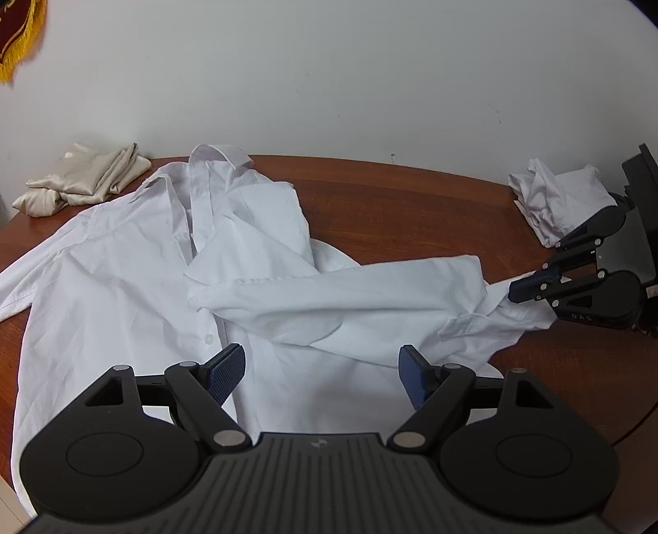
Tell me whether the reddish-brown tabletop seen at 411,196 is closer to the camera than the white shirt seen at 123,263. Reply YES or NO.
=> NO
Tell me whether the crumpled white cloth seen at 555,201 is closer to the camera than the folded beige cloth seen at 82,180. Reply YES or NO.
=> YES
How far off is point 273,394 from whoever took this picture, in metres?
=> I'd say 0.238 m.
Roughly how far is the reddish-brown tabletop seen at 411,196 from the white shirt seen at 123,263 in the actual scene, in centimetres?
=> Roughly 45.0 cm in a straight line.
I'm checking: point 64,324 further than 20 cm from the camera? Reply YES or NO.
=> YES
